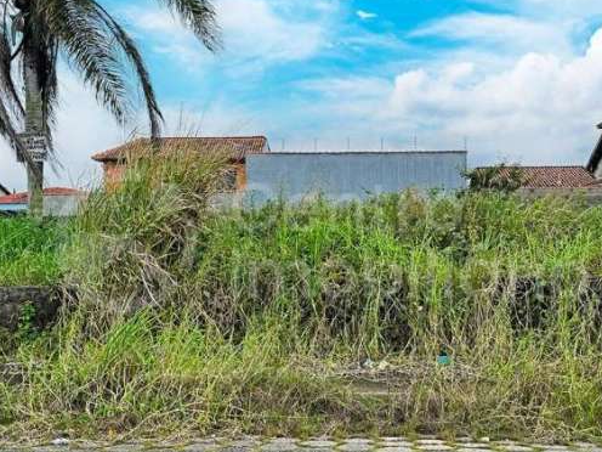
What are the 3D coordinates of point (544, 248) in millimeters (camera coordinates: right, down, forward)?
(1869, 172, 5393)

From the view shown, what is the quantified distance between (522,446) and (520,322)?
4.18 feet

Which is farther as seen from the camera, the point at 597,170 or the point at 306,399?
the point at 597,170

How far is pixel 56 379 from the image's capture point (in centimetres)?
410

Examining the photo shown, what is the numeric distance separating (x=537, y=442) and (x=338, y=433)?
1040 mm

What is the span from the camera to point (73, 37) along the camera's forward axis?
1095cm

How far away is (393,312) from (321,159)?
14.7 meters

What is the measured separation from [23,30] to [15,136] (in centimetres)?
194

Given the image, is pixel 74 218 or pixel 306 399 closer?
pixel 306 399

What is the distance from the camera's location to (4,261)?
18.3ft

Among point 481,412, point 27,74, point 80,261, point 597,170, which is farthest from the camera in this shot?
point 597,170

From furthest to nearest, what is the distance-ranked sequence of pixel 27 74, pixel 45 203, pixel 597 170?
pixel 597 170, pixel 27 74, pixel 45 203

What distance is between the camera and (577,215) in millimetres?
6001

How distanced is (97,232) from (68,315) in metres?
0.67

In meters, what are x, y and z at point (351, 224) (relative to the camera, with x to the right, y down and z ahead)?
(0.41, -0.01, 5.82)

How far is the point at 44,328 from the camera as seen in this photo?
4.91 m

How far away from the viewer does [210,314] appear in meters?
4.95

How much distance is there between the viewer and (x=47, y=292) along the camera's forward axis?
4929 mm

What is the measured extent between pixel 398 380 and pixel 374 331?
1.95 ft

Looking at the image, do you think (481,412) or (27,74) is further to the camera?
(27,74)

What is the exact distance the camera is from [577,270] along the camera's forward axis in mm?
4779

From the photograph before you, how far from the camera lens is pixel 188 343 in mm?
4423

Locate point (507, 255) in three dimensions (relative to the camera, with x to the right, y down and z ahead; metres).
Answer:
(1.49, 0.21, 5.07)
